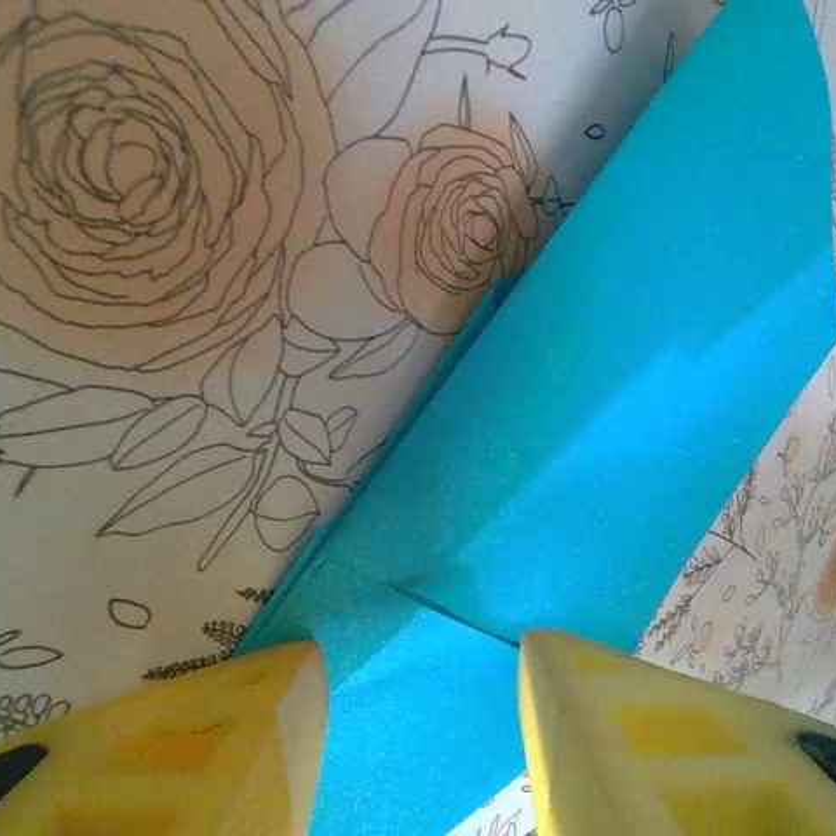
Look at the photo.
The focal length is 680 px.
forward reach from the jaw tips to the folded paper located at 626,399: 0.028 meters
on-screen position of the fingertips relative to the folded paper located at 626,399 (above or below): below
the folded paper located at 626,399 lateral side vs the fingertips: right
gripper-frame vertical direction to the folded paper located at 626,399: up
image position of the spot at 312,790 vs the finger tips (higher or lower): lower
